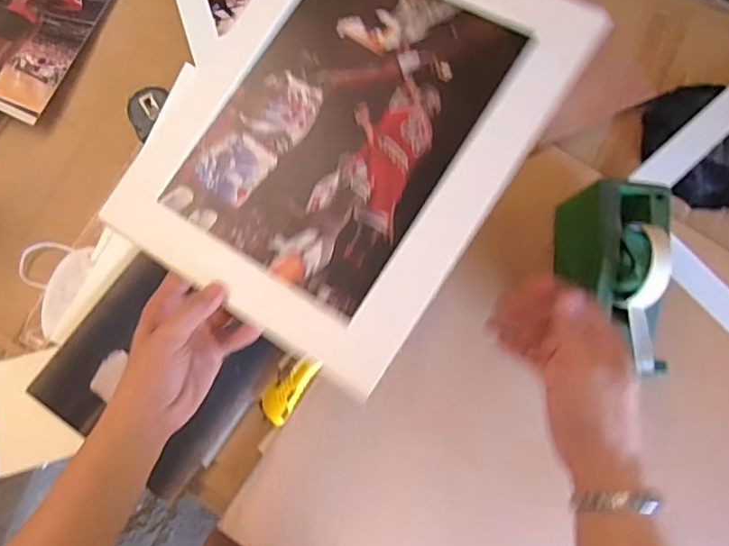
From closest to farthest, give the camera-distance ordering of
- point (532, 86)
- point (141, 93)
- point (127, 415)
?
point (127, 415)
point (532, 86)
point (141, 93)

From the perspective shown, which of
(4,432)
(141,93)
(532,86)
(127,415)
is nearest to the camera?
(127,415)

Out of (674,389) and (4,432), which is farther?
(674,389)

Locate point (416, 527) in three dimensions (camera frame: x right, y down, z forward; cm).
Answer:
(5.3, 27.7, 60.5)

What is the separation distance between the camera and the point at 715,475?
64.3 cm

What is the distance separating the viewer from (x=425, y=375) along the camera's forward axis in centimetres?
62.0

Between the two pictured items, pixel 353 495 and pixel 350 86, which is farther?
pixel 353 495

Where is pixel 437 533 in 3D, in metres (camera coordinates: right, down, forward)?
(0.074, 0.282, 0.603)

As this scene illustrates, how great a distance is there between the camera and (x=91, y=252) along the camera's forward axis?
0.59 metres

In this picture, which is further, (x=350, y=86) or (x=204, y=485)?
(x=204, y=485)

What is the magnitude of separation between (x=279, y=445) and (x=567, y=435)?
29.5 cm

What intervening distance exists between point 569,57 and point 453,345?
0.31 meters

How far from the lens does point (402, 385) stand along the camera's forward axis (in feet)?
2.03

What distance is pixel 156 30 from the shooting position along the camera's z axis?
67.4 cm

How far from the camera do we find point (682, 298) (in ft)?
2.25

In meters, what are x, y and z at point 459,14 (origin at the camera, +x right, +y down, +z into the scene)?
(0.072, -0.205, 0.451)

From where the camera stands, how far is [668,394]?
2.191ft

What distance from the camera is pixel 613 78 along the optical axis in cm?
76.1

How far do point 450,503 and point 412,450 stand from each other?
6.7 cm

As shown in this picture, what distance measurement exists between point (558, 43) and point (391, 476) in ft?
1.48

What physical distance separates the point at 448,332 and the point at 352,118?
0.28 m

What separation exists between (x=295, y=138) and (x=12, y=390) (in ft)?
1.39

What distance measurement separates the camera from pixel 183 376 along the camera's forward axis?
1.308 feet
